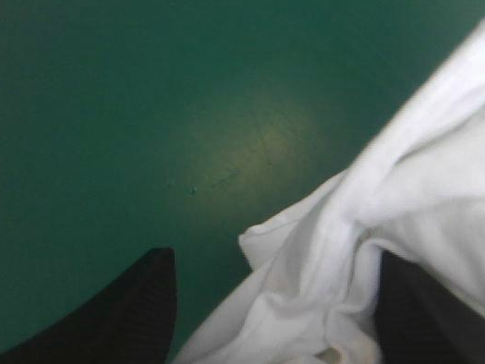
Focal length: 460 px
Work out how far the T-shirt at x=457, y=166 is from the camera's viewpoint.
10.9 centimeters.

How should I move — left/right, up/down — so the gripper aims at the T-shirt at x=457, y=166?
4.3 centimeters right, then 3.4 centimeters up.

